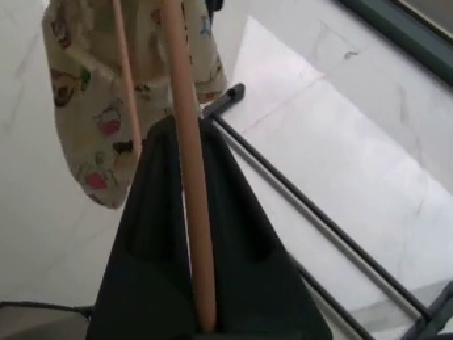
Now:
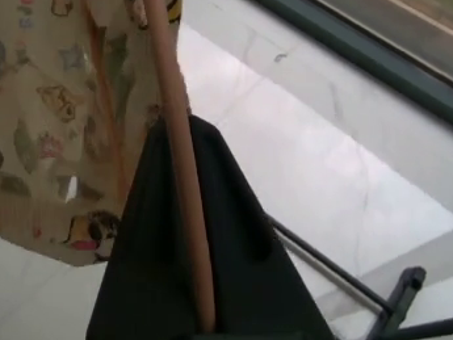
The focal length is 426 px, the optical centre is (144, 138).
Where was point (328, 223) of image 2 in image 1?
[377, 225]
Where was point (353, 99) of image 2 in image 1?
[423, 105]
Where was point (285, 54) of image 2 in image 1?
[356, 52]
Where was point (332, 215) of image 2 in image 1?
[382, 218]
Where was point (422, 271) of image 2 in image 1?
out of view
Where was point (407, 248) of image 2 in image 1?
out of view
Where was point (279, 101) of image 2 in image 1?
[343, 99]
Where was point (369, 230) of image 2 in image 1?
[419, 238]
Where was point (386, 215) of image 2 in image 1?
[440, 226]
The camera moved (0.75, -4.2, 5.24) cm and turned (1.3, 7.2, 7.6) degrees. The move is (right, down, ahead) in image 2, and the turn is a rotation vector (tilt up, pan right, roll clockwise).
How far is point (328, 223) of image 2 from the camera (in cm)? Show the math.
Same point in image 1: (377, 225)
Lens distortion: small
Corrected for the turn = (377, 225) rotated by (-1.3, -7.2, -7.6) degrees = (322, 203)
Parallax in y = 203 - 223 = -20 px
Pixels from centre = 203 - 138 = 65 px
Depth = (focal length * move down - pixels from centre * move ahead) / parallax = (426 * (-4.2) - 65 * 5.24) / (-20) = (-1789.2 - 340.6) / (-20) = -2129.8 / (-20) = 106.5 cm
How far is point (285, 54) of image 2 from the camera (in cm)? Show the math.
Same point in image 1: (356, 52)
Lens distortion: small
Corrected for the turn = (356, 52) rotated by (-1.3, -7.2, -7.6) degrees = (281, 44)
Parallax in y = 44 - 54 = -10 px
Pixels from centre = 44 - 138 = -94 px
Depth = (focal length * move down - pixels from centre * move ahead) / parallax = (426 * (-4.2) - (-94) * 5.24) / (-10) = (-1789.2 - (-492.56)) / (-10) = -1296.64 / (-10) = 129.7 cm
